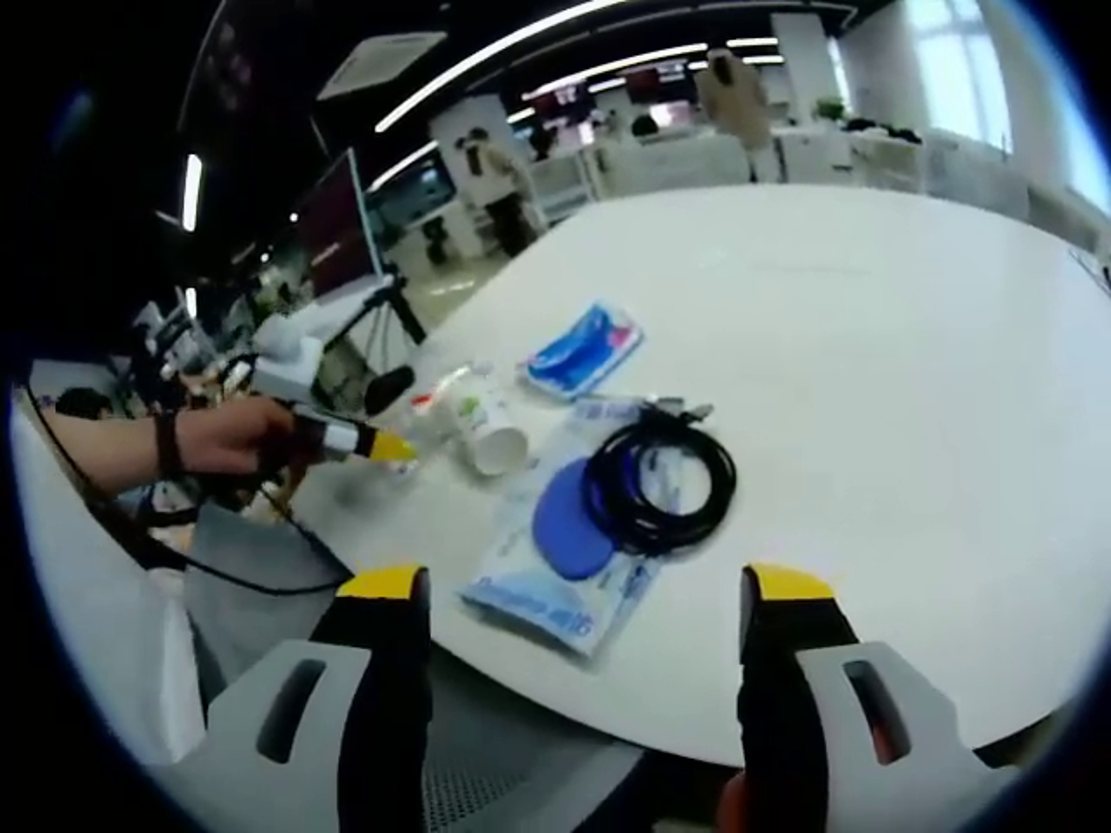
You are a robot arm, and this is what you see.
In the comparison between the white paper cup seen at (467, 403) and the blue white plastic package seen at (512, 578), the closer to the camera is the blue white plastic package.
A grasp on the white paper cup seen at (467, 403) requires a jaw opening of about 2 inches.
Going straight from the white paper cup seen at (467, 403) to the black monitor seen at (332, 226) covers 20 inches.
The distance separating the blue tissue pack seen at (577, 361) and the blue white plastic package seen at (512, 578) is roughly 10 inches.
